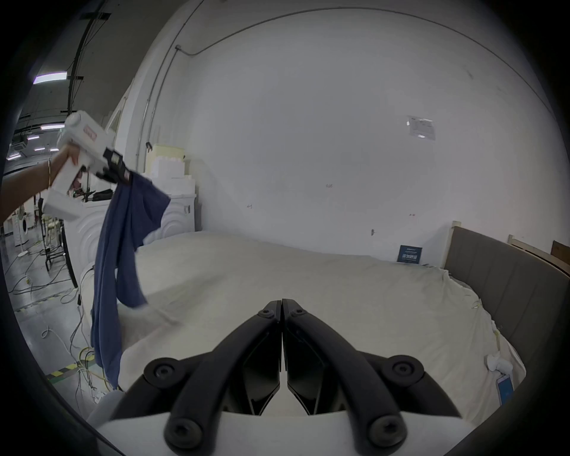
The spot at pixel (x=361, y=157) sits 1008 mm from the camera.
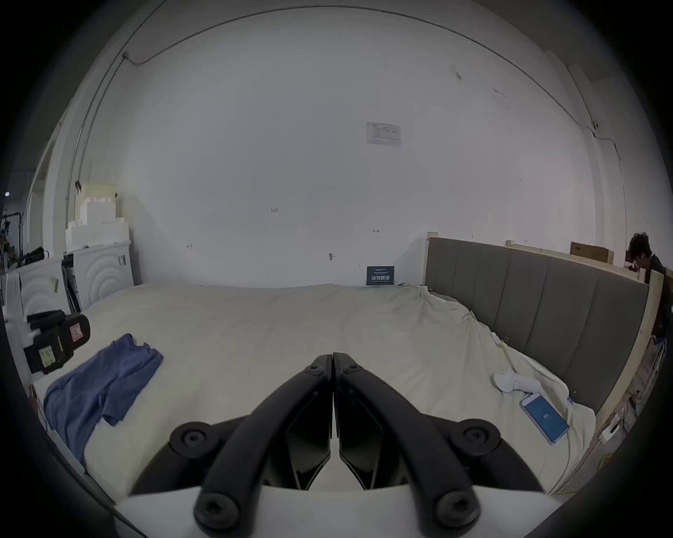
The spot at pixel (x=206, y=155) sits 1005 mm from the camera.
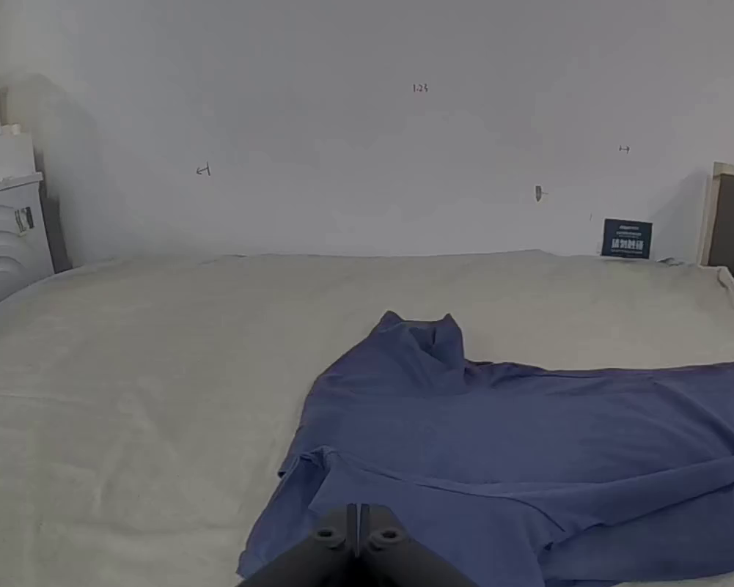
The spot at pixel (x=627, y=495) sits 298 mm from the camera.
